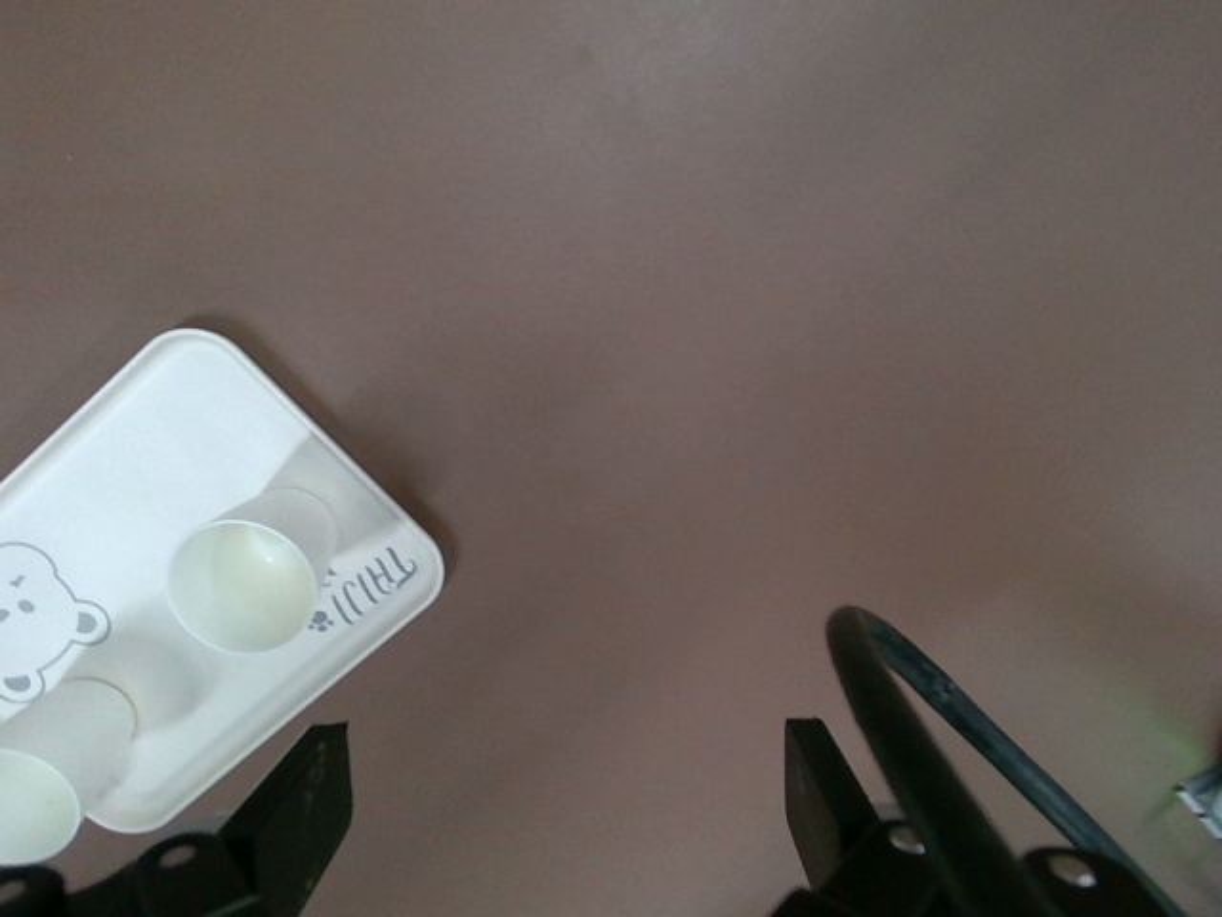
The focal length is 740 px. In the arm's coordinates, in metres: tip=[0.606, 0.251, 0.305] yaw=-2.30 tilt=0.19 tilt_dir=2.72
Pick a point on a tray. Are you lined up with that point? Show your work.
Tray: at (188, 430)
Going straight down, the gripper lands at: (562, 413)
Error right in the image ≈ -0.217 m
Error up in the image ≈ 0.000 m
Image right, in the arm's axes = (cos(yaw), sin(yaw)) = (cos(-2.30), sin(-2.30)) = (-0.666, -0.746)
Image up, in the arm's axes = (-sin(yaw), cos(yaw)) = (0.746, -0.666)
Move = error right · image right + error up · image up = -0.217 · (-0.666, -0.746) + 0.000 · (0.746, -0.666) = (0.145, 0.162) m
Target = tip + move = (0.606, 0.251) + (0.145, 0.162) = (0.751, 0.413) m
Distance to move = √(0.145² + 0.162²) = 0.217 m
Lined up (within 0.02 m)? 0.217 ≥ 0.02, so no
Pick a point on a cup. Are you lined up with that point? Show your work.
Cup: at (65, 744)
Going straight down, the gripper lands at: (562, 413)
Error right in the image ≈ -0.273 m
Error up in the image ≈ -0.153 m
Image right, in the arm's axes = (cos(yaw), sin(yaw)) = (cos(-2.30), sin(-2.30)) = (-0.666, -0.746)
Image up, in the arm's axes = (-sin(yaw), cos(yaw)) = (0.746, -0.666)
Move = error right · image right + error up · image up = -0.273 · (-0.666, -0.746) + (-0.153) · (0.746, -0.666) = (0.068, 0.306) m
Target = tip + move = (0.606, 0.251) + (0.068, 0.306) = (0.674, 0.557) m
Distance to move = √(0.068² + 0.306²) = 0.313 m
Lined up (within 0.02 m)? 0.313 ≥ 0.02, so no
